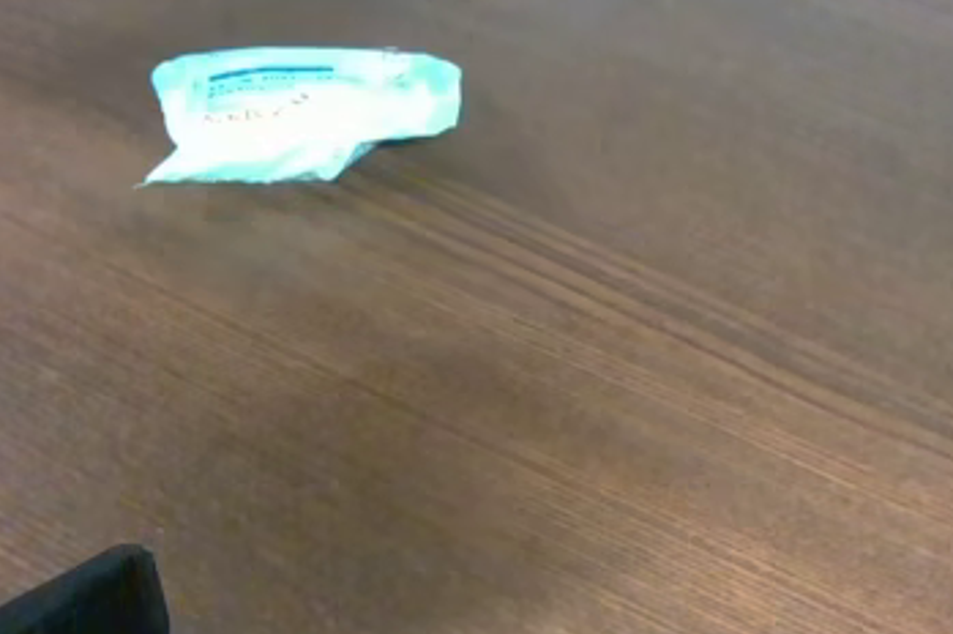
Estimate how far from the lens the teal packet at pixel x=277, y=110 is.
13.9 inches, roughly.

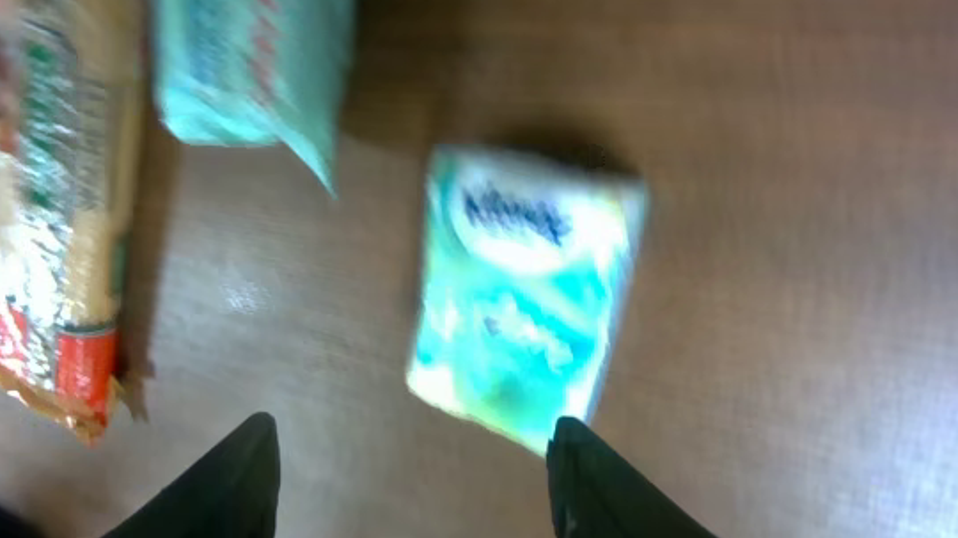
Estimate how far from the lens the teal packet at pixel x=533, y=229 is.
5.6 inches, roughly.

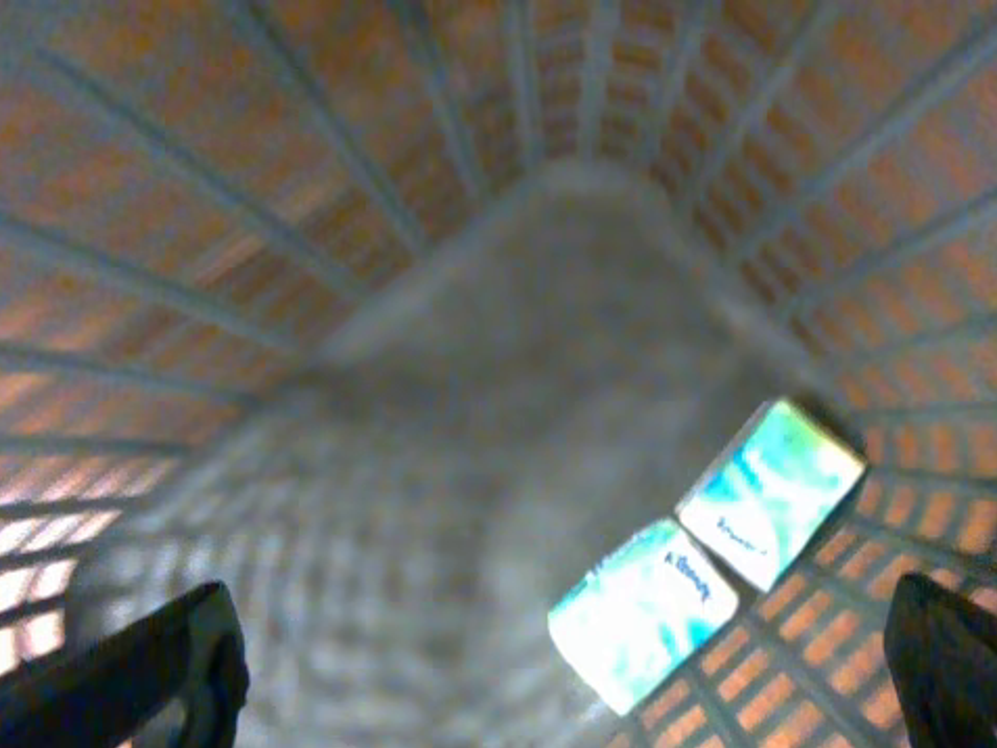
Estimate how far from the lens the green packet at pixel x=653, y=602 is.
12.5 inches, roughly.

